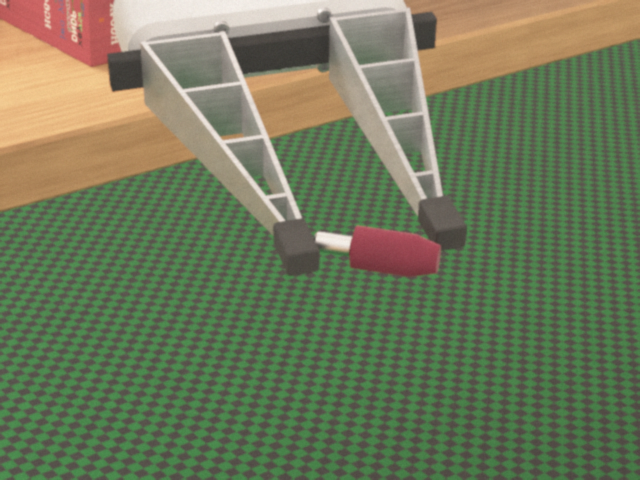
**Question:** Ranking point x=217, y=182 and the plug at x=383, y=251 by distance from the camera, which comes out farther? Answer in a sentence.
**Answer:** I'd go with point x=217, y=182.

**Question:** If I'm looking through this camera, how far away is point x=175, y=98 in feet? Answer in a sentence.
**Answer:** It's 1.6 feet away.

**Question:** Judging from the image, how far is the plug at x=383, y=251 from point x=405, y=331 in feet? Tell me briefly.
**Answer:** Around 6.1 feet.

**Question:** What's the distance from my viewpoint to point x=72, y=310 in feet? Answer in a sentence.
**Answer:** It's about 7.5 feet away.

**Question:** Give me the difference in range between point x=40, y=423 and point x=411, y=3, the first being farther. In feet, please. Tell me briefly.
**Answer:** 3.8 feet.

